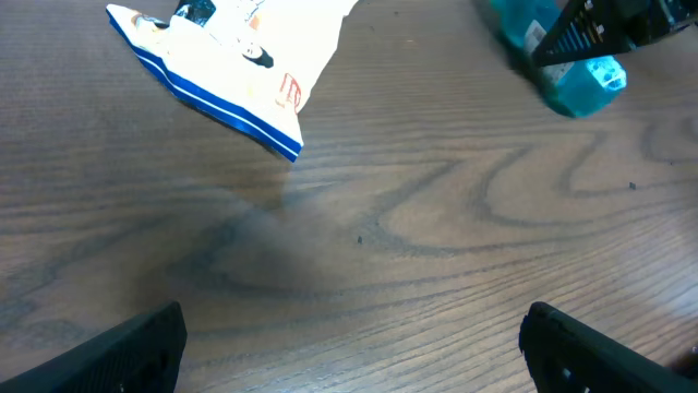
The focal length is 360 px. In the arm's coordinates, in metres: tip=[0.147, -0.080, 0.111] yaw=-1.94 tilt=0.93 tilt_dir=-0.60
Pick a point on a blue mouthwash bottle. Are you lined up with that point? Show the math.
Blue mouthwash bottle: at (580, 85)
Going straight down, the gripper lands at: (288, 342)
Offset right in the picture: about 0.238 m
Offset up in the picture: about 0.216 m
Picture right, in the arm's axes = (cos(yaw), sin(yaw)) = (cos(-1.94), sin(-1.94)) = (-0.361, -0.933)
Picture up, in the arm's axes = (-sin(yaw), cos(yaw)) = (0.933, -0.361)
Move = offset right * picture right + offset up * picture up = 0.238 * (-0.361, -0.933) + 0.216 * (0.933, -0.361) = (0.116, -0.300) m
Target = tip + move = (0.147, -0.080) + (0.116, -0.300) = (0.263, -0.380) m
Length of the move = sqrt(0.116^2 + (-0.300)^2) = 0.322 m
Lined up (within 0.02 m)? 0.322 >= 0.02, so no
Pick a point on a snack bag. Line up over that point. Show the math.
Snack bag: at (238, 54)
Going straight down, the gripper lands at: (288, 342)
Offset right in the picture: about -0.047 m
Offset up in the picture: about 0.138 m
Picture right, in the arm's axes = (cos(yaw), sin(yaw)) = (cos(-1.94), sin(-1.94)) = (-0.361, -0.933)
Picture up, in the arm's axes = (-sin(yaw), cos(yaw)) = (0.933, -0.361)
Move = offset right * picture right + offset up * picture up = -0.047 * (-0.361, -0.933) + 0.138 * (0.933, -0.361) = (0.146, -0.006) m
Target = tip + move = (0.147, -0.080) + (0.146, -0.006) = (0.293, -0.086) m
Length of the move = sqrt(0.146^2 + (-0.006)^2) = 0.146 m
Lined up before moving (within 0.02 m)? 0.146 >= 0.02, so no
